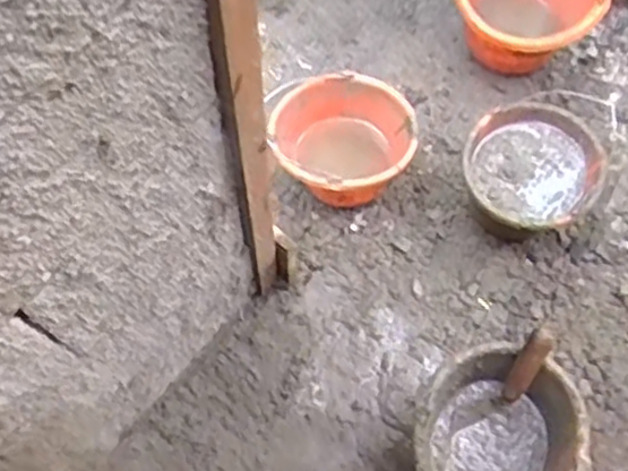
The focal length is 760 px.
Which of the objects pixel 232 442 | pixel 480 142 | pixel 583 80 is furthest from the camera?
pixel 583 80

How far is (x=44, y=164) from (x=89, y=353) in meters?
0.34

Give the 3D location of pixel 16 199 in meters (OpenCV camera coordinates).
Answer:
(-0.202, -0.024, 0.514)

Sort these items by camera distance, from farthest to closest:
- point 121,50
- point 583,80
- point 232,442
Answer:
point 583,80
point 232,442
point 121,50

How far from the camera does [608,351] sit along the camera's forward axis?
121.9cm

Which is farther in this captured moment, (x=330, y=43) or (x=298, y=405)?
(x=330, y=43)

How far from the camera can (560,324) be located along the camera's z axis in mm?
1279

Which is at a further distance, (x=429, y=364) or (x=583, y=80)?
(x=583, y=80)

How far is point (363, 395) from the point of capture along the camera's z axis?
1223 millimetres

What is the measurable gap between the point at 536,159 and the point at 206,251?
2.163ft

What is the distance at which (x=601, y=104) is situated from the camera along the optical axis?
1.41 meters

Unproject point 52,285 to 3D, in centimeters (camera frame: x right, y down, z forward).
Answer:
(-21.8, 4.2, 63.3)

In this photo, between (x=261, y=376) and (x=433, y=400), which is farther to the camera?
(x=261, y=376)

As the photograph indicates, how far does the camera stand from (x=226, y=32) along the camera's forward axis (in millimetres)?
594

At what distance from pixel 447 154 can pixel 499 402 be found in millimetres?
493

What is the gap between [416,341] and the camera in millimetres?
1249

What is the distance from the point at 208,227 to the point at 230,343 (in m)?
0.43

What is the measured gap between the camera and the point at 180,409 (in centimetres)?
117.5

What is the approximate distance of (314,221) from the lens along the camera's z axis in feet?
4.43

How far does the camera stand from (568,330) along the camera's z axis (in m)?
1.27

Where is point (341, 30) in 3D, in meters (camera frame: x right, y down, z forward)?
(0.054, -0.411, 1.530)

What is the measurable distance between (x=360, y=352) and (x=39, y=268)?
2.390ft

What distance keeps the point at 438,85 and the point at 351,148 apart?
22.6 cm
